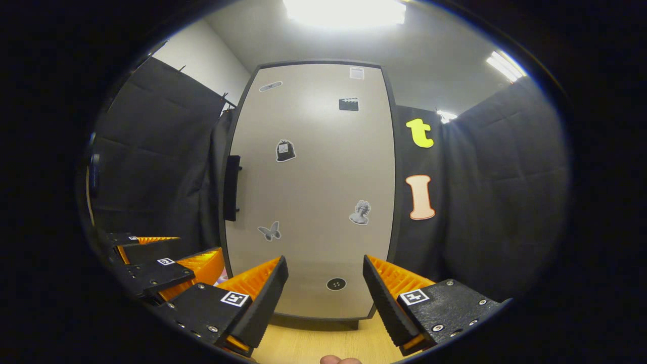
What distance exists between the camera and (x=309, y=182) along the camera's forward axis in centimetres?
30.8

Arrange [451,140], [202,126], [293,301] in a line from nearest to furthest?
[293,301] → [451,140] → [202,126]

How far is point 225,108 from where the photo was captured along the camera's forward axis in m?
1.067

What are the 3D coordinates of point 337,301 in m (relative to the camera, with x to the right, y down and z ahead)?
(0.032, 0.310, 0.287)

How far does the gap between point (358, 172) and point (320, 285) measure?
29.0cm

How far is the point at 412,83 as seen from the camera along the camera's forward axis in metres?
1.075

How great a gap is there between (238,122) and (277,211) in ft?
0.863

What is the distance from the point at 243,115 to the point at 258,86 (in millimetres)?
110

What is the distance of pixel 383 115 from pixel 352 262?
36.3 centimetres

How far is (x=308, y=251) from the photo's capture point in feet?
0.979

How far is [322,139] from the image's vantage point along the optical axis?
0.313 metres

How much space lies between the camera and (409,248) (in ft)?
2.864

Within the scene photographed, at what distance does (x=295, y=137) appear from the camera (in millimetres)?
315

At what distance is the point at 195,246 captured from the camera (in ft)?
2.539

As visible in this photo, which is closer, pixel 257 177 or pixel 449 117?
pixel 257 177

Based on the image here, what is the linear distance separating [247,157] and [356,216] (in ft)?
0.871

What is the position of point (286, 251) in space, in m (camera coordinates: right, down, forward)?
(-0.078, 0.152, 0.300)

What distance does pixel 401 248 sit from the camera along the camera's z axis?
36.75 inches

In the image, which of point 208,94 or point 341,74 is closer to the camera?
point 341,74

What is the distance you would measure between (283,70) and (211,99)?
1.070 m

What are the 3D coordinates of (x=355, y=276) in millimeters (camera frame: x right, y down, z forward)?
(66, 220, 290)

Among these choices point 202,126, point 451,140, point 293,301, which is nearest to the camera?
point 293,301

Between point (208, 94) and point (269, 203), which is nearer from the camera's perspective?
point (269, 203)
